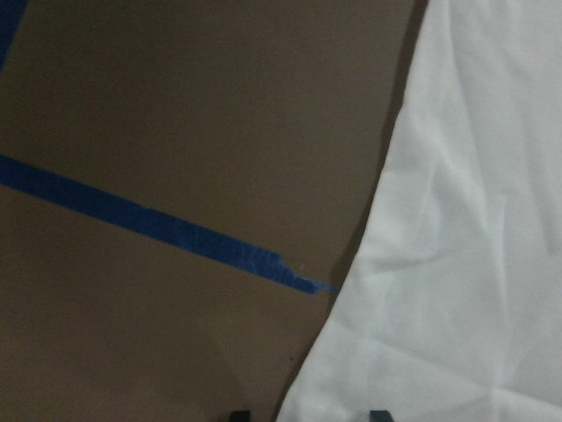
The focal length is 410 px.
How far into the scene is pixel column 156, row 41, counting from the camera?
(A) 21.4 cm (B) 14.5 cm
B
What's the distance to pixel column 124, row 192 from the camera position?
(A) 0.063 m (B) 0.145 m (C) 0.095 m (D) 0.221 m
B
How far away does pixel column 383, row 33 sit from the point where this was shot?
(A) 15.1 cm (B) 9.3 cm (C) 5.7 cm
A
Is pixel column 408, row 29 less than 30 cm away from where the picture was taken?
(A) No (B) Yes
B
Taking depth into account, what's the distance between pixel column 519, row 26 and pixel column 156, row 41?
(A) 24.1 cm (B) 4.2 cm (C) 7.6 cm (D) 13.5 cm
D
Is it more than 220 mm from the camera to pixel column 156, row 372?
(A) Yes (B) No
B
